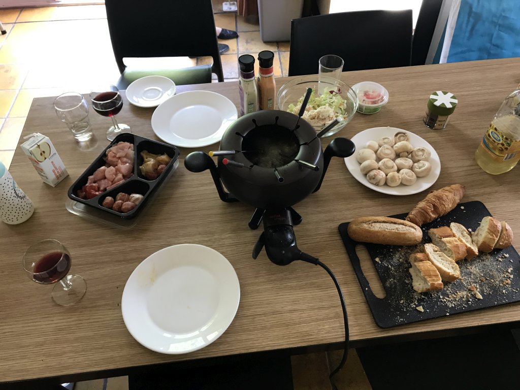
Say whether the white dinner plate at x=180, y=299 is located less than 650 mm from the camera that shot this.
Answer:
No.
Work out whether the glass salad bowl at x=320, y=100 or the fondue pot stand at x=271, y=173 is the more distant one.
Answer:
The glass salad bowl.
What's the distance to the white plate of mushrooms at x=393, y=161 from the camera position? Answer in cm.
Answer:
130.3 cm.
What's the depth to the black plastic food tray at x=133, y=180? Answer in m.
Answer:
1.231 m.
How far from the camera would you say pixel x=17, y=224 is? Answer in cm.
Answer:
120.8 cm.
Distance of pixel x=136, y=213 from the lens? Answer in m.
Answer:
1.196 m.
